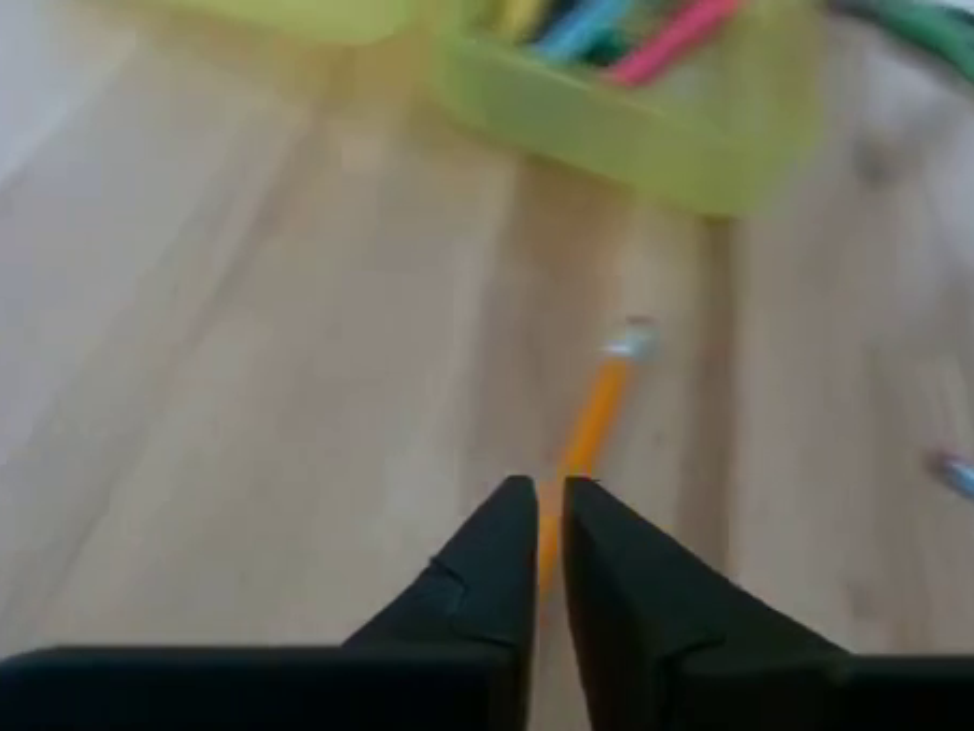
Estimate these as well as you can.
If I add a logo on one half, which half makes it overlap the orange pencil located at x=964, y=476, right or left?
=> right
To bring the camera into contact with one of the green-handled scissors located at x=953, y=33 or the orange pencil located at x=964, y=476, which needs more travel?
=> the green-handled scissors
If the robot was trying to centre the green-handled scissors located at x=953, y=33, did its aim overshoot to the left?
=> yes
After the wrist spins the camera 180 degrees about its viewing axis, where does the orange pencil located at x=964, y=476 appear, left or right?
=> left
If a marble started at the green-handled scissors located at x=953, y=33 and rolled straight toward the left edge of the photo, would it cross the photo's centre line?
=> yes
